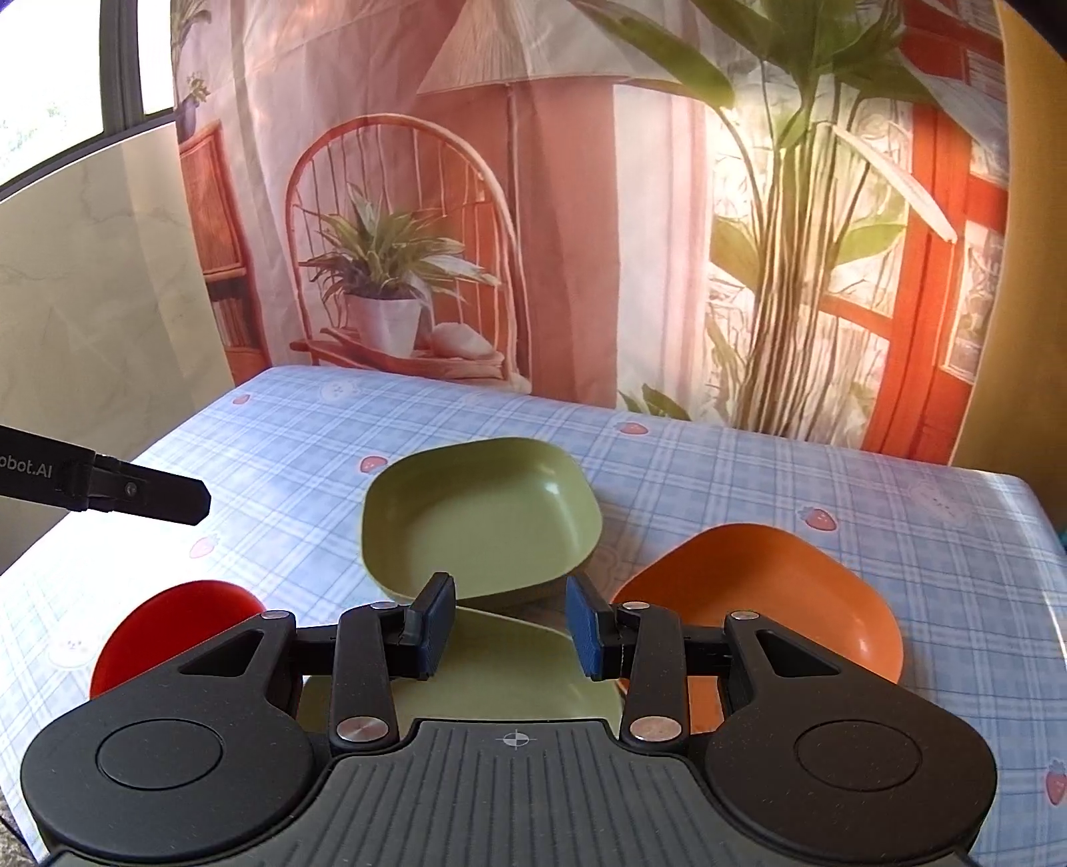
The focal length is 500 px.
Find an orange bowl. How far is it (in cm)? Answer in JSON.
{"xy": [731, 567], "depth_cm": 27.3}
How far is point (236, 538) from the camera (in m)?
0.348
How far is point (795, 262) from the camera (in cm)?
37.7
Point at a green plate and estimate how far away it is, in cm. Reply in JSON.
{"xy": [505, 516], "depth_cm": 34.2}
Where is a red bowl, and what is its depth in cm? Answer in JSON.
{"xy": [183, 615], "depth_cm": 23.1}
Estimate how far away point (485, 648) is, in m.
0.242
